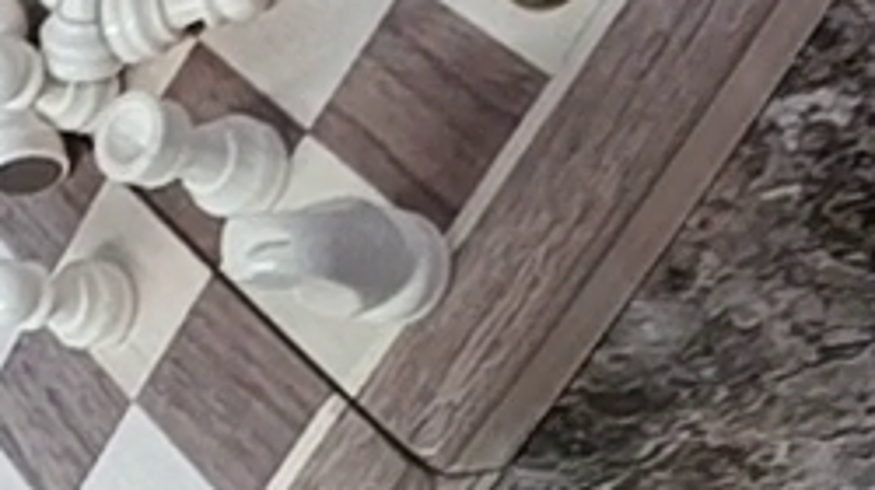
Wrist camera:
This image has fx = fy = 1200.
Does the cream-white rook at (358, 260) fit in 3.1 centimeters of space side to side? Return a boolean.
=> true
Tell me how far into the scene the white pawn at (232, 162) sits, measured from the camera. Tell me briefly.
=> It's roughly 18.1 centimeters from the lens.
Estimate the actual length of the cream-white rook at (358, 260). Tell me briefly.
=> Roughly 3.2 centimeters.
